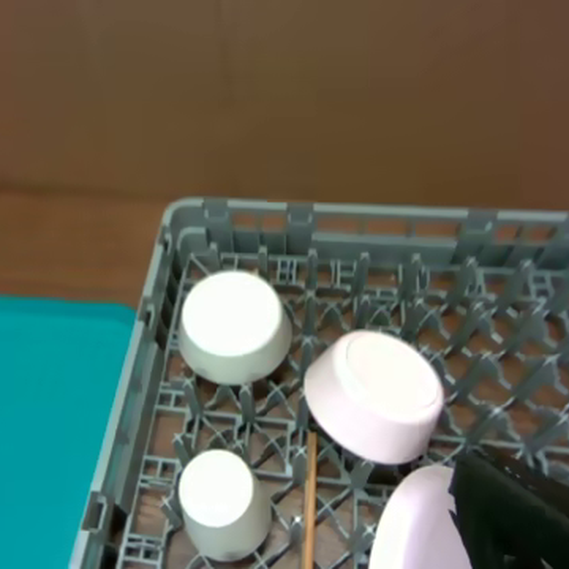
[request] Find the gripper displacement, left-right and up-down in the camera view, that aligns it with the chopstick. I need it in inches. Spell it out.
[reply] Three inches to the right, thirteen inches down
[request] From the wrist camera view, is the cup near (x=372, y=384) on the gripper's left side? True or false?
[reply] False
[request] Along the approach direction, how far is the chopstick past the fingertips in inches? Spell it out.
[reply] Nine inches
